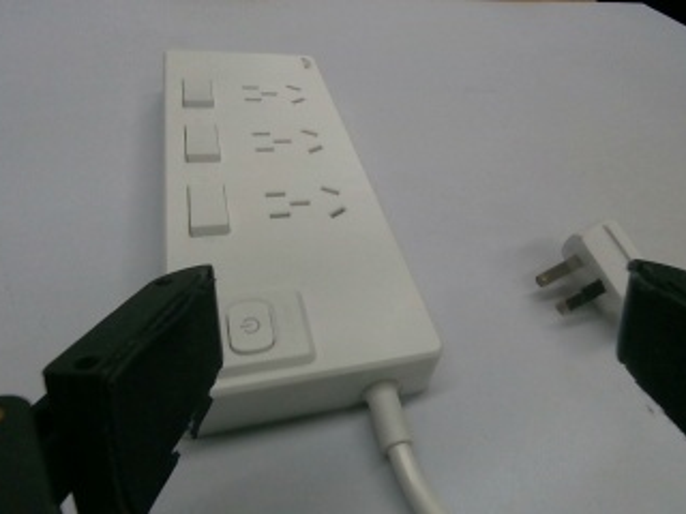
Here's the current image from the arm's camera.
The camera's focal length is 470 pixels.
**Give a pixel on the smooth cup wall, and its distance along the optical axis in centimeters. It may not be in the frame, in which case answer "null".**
null

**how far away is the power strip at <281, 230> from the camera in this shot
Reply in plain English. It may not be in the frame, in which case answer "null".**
Estimated at 17.8 cm.

